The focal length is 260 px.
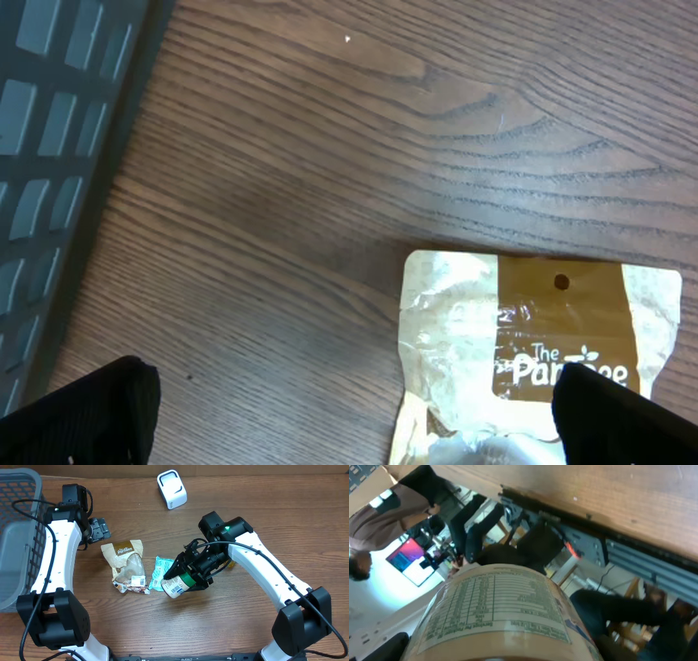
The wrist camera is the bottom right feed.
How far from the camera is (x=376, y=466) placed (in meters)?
0.412

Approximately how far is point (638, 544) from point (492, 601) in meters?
0.304

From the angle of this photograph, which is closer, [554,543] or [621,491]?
[621,491]

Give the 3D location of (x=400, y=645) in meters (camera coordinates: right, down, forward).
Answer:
(-0.039, 0.026, 0.078)

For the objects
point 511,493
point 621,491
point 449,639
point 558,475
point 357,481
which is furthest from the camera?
point 511,493

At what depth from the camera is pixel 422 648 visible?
0.069 metres

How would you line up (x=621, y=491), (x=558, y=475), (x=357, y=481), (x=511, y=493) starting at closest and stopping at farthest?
(x=621, y=491)
(x=558, y=475)
(x=357, y=481)
(x=511, y=493)

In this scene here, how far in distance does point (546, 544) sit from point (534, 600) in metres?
0.341

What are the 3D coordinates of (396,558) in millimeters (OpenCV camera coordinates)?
(-1621, -59, 3142)

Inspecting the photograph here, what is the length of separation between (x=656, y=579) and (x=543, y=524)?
0.602 feet

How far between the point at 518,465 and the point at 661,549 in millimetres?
248

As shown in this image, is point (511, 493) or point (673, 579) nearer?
point (673, 579)

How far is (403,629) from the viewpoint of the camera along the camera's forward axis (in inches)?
12.34

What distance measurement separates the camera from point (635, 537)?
1.107 feet

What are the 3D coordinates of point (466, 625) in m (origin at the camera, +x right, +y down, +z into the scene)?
(-0.016, 0.018, 0.072)

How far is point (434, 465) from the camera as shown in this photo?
2.524ft

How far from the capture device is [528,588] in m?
0.090

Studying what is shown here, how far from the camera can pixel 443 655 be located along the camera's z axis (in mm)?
64

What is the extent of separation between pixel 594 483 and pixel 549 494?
0.349ft

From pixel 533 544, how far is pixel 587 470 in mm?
145

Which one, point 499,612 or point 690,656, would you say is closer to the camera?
point 499,612

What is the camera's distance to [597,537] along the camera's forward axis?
0.364 meters

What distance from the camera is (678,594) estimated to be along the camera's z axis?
32.4cm
